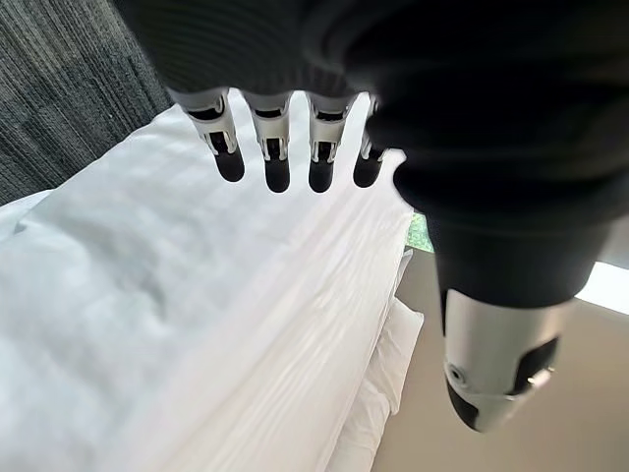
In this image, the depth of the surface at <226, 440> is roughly 12.4 inches.
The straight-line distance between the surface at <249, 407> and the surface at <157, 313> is 5.9 inches.
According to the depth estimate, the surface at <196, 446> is 10.3 inches from the camera.
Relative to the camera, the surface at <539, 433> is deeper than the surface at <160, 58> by 47.4 inches.
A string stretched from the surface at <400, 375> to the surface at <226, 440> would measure 49.3 inches.
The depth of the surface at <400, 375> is 55.8 inches.
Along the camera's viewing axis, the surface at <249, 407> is 13.0 inches out.
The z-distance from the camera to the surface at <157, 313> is 10.0 inches.
